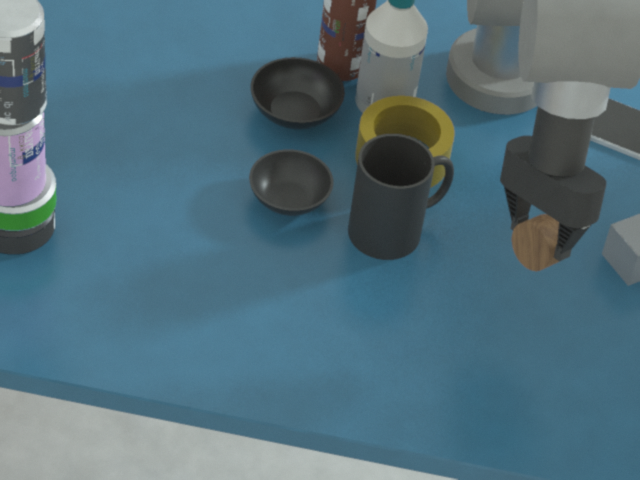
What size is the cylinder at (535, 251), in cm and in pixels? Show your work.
Actual span ≈ 5.4 cm
Edges: (535, 217), (536, 270)
Apparent span = √((536 - 535)² + (270 - 217)²) = 53 px
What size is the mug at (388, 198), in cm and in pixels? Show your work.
Actual span ≈ 13.3 cm
Edges: (360, 250), (419, 142)
Apparent span = √((419 - 360)² + (250 - 142)²) = 123 px
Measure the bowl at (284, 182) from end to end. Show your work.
Actual span ≈ 9.1 cm
Edges: (250, 182), (333, 182)
Apparent span = 333 - 250 = 83 px
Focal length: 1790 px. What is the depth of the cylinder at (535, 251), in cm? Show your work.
Depth = focal length × actual span / apparent span = 1790 × 5.4 / 53 = 182.4 cm
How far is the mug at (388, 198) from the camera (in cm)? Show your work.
Depth = focal length × actual span / apparent span = 1790 × 13.3 / 123 = 193.6 cm
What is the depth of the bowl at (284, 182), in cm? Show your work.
Depth = focal length × actual span / apparent span = 1790 × 9.1 / 83 = 196.3 cm
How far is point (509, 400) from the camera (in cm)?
181.4
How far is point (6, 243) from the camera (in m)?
1.866
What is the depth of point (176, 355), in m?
1.815
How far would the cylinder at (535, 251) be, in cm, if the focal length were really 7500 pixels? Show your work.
Depth = focal length × actual span / apparent span = 7500 × 5.4 / 53 = 764.2 cm
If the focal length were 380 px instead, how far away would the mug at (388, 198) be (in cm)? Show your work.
Depth = focal length × actual span / apparent span = 380 × 13.3 / 123 = 41.1 cm
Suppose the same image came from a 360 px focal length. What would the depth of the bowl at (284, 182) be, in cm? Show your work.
Depth = focal length × actual span / apparent span = 360 × 9.1 / 83 = 39.5 cm
